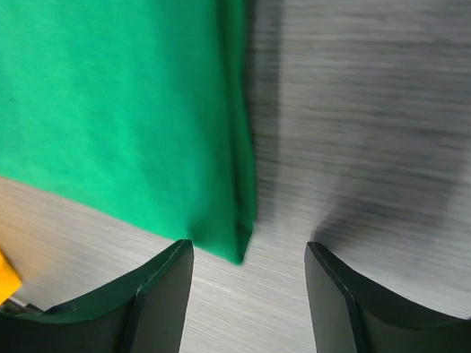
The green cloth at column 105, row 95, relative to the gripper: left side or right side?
Left, that's it.
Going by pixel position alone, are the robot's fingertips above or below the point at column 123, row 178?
The robot's fingertips appear below the point at column 123, row 178 in the picture.
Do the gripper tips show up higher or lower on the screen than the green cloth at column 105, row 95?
The gripper tips are lower in the photo.
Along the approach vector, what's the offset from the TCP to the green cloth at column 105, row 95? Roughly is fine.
About 4 cm, forward only.
